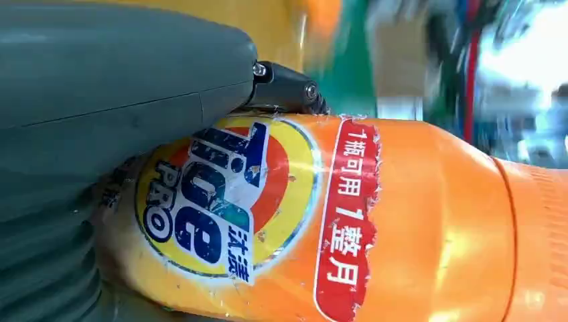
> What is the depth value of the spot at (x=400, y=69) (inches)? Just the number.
27.2
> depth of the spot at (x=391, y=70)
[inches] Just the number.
27.6
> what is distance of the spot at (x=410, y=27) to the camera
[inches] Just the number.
25.9
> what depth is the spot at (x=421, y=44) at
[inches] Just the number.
26.0
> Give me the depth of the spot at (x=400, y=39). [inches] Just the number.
26.4
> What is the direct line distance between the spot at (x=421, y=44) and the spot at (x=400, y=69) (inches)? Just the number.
2.7
